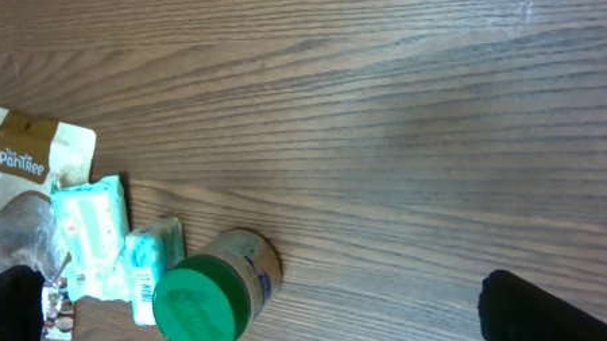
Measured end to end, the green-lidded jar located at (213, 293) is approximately 98 millimetres.
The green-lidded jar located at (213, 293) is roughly 61 millimetres across.
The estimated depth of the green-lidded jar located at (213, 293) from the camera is 285 millimetres.
